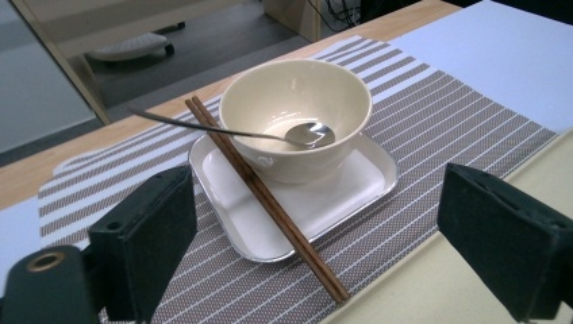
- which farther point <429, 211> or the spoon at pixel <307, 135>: the spoon at pixel <307, 135>
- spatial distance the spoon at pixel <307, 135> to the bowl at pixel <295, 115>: 1.1 inches
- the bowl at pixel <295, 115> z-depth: 11.4 inches
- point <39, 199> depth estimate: 10.7 inches
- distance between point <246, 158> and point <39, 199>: 8.2 inches
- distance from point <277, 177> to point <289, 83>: 3.9 inches
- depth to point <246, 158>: 9.0 inches
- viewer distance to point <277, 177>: 9.2 inches
